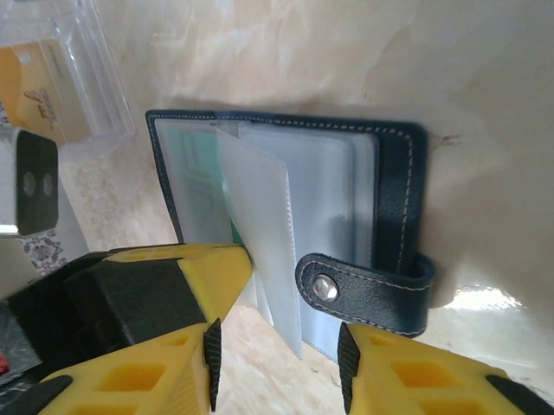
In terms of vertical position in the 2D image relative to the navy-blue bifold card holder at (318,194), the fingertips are further down.
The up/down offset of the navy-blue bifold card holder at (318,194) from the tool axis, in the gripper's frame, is 1.0 in up.
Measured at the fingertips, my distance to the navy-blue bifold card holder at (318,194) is 2.1 in.
